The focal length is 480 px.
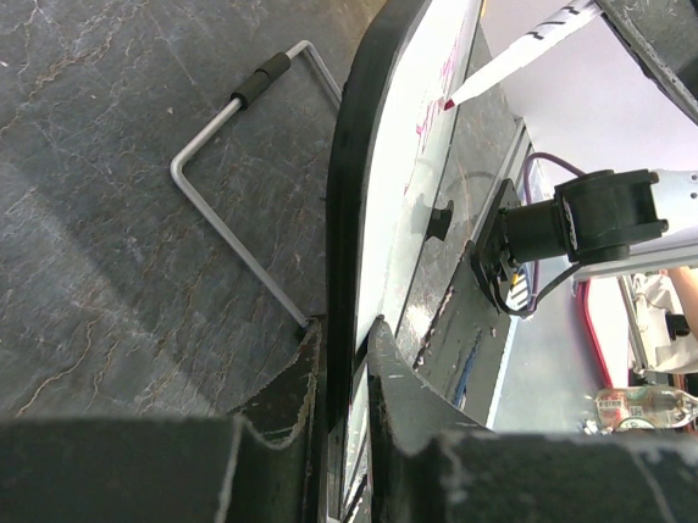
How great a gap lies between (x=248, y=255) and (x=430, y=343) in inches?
7.48

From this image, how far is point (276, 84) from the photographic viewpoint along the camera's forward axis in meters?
0.276

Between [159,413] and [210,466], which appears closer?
[210,466]

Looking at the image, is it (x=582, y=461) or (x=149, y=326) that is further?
(x=149, y=326)

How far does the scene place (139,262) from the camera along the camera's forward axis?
0.617 feet

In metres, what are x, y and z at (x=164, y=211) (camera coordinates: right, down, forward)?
(-0.077, -0.021, 0.201)

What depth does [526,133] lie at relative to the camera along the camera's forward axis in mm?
765

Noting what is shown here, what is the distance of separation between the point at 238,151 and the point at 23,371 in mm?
137

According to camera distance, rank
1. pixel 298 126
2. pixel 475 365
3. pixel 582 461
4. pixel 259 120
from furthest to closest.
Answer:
pixel 475 365 → pixel 298 126 → pixel 259 120 → pixel 582 461

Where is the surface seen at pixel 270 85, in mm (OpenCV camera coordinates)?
(-44, -97, 267)

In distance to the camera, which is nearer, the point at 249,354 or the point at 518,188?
the point at 249,354

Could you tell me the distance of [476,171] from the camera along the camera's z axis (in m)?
0.536

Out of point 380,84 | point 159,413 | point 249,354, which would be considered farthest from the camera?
point 249,354

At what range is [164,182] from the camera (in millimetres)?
204

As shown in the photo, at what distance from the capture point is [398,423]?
79mm

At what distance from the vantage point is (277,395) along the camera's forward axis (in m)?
0.092

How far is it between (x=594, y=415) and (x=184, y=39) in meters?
0.823

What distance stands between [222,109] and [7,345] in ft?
0.470

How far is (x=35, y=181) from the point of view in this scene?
0.163 metres

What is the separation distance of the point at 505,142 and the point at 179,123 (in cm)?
54.4

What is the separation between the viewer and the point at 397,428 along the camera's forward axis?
0.076 metres

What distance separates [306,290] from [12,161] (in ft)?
0.480

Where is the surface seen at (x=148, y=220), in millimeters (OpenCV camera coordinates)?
(-81, -17, 194)
